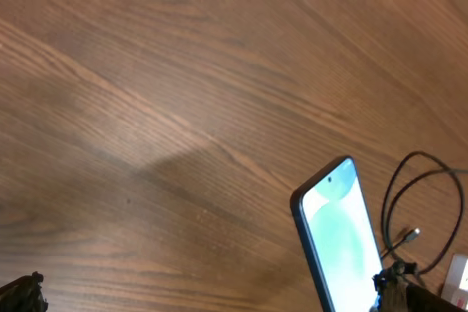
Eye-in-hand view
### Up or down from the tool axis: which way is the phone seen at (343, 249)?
Down.

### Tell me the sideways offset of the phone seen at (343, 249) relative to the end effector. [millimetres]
Right: 89 millimetres.

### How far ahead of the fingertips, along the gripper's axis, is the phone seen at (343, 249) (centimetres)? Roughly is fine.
9 centimetres.

